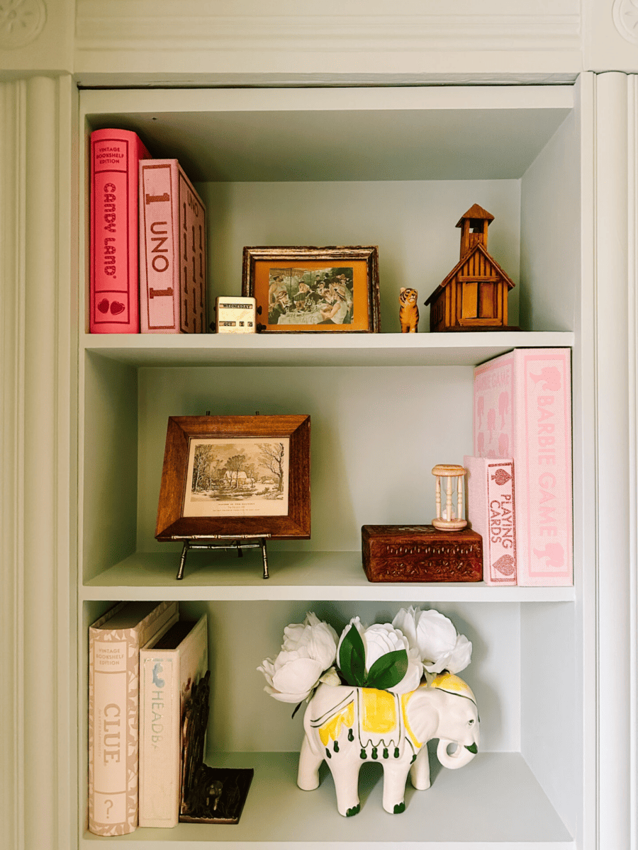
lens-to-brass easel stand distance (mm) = 1153
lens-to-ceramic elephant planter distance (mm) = 1165
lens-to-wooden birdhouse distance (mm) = 1163
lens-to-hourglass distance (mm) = 1181
